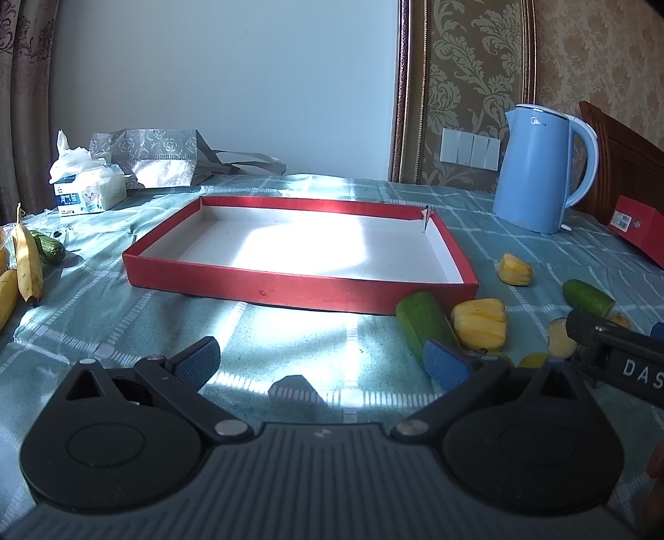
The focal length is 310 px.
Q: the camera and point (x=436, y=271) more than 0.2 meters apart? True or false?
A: true
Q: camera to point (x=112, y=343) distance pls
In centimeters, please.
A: About 18.9 centimeters.
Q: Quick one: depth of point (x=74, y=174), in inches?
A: It's 16.8 inches away.
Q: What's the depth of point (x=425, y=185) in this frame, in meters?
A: Point (x=425, y=185) sits about 0.695 meters away.
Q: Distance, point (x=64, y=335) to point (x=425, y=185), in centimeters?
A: Looks like 73.0 centimeters.
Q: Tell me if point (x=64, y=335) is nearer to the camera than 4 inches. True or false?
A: false
